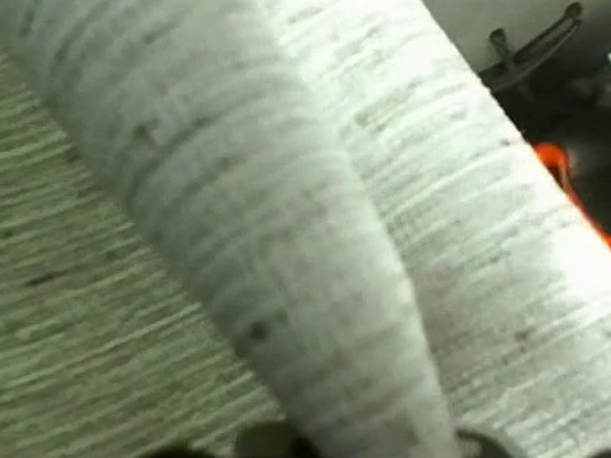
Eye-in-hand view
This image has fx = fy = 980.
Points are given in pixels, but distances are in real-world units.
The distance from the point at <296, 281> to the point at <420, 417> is 2.0 cm.
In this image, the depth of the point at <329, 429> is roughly 11.0 cm.
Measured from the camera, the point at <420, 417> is 11.0 cm away.
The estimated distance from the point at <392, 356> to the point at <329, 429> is 1.1 cm.
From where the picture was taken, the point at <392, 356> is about 11.0 cm away.
